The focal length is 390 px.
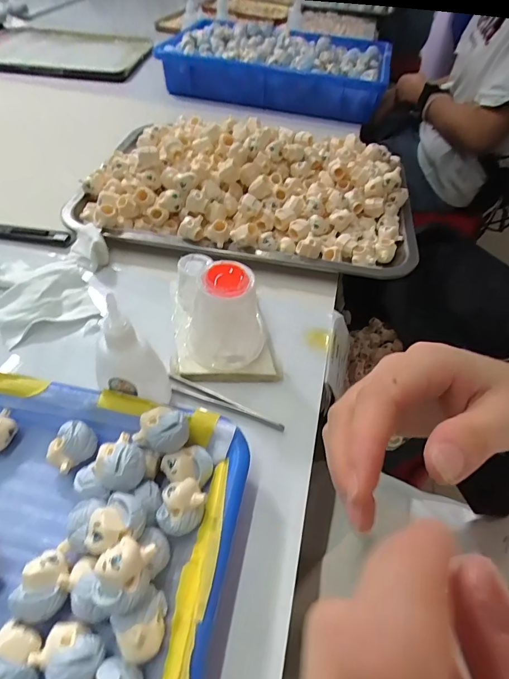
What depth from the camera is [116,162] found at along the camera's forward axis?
0.388m

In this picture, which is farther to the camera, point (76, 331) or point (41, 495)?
point (76, 331)

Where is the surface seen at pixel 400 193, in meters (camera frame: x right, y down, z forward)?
(0.156, -0.156, 0.419)

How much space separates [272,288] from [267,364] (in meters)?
0.094

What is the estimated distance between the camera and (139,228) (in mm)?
380

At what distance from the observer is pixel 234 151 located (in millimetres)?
376

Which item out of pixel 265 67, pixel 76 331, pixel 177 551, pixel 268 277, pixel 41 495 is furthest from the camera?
pixel 265 67

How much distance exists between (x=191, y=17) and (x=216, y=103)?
240mm

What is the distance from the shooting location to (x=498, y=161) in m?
0.837

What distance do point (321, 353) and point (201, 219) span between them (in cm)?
16.7

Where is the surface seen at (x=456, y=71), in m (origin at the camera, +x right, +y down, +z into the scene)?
(0.509, -0.674, 0.984)

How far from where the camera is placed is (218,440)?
22.9 centimetres

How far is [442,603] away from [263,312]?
0.908 feet

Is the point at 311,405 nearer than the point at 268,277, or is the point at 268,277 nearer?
the point at 311,405

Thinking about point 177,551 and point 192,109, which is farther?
point 192,109

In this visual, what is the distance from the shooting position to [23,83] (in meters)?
0.611

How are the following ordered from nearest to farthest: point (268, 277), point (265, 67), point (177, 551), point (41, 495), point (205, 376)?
point (177, 551) → point (41, 495) → point (205, 376) → point (268, 277) → point (265, 67)

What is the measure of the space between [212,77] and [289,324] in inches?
19.00

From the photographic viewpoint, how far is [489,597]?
0.077 meters

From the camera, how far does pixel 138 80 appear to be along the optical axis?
66.1 cm

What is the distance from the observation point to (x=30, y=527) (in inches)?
8.38

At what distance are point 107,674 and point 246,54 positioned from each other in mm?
718

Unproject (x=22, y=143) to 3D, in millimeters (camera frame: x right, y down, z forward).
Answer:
(-391, -330, 659)
